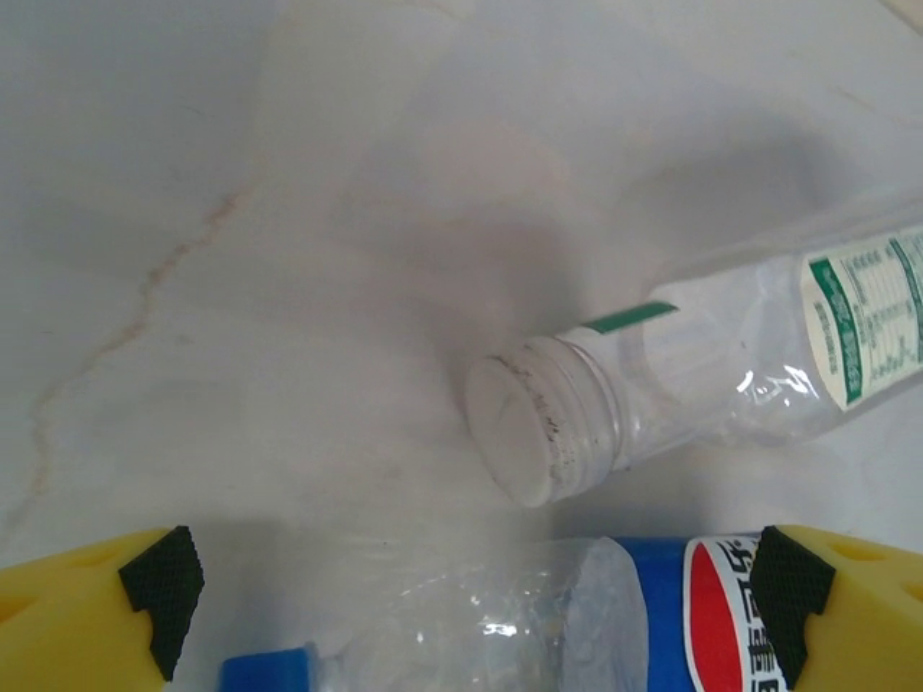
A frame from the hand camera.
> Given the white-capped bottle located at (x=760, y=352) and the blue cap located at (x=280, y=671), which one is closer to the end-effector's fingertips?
the blue cap
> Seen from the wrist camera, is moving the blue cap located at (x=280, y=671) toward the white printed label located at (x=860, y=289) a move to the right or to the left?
right
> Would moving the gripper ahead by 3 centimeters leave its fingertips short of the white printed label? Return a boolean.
true
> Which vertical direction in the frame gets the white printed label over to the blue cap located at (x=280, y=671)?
down
